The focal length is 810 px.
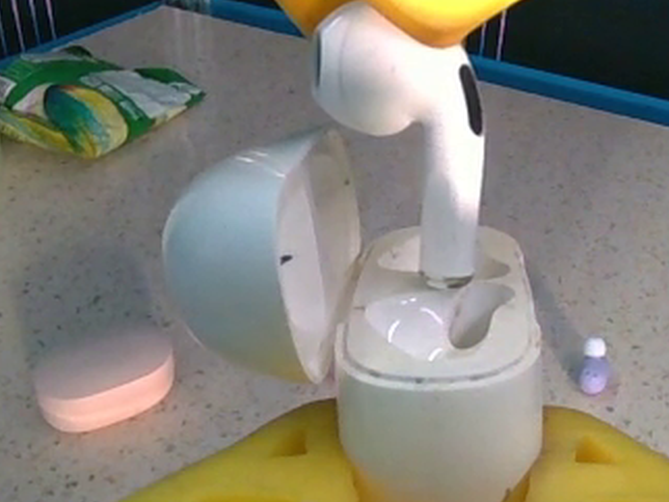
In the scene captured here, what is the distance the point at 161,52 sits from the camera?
0.738m

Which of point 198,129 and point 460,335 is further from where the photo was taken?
point 198,129

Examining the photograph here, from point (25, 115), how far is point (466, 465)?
0.533m

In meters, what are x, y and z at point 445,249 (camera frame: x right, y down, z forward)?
(0.012, 0.000, 0.084)

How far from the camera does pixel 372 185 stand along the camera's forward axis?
1.808 feet

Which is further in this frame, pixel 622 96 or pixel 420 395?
pixel 622 96

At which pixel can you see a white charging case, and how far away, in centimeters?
[433,451], 7.6 centimeters

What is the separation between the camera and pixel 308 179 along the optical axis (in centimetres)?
8.9

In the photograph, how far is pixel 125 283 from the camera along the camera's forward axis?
462mm

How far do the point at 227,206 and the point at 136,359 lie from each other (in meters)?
0.308

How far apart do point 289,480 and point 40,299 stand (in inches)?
15.83

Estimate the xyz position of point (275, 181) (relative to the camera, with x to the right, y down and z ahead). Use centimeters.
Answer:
(-0.6, -0.7, 8.5)

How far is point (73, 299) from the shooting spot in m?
0.451

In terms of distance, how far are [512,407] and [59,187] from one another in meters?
0.510

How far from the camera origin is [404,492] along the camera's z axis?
3.10 inches

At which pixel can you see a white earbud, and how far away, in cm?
[395,73], 8.1 cm

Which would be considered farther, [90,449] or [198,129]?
[198,129]

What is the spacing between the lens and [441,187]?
0.083m

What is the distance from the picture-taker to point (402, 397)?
7.5 centimetres
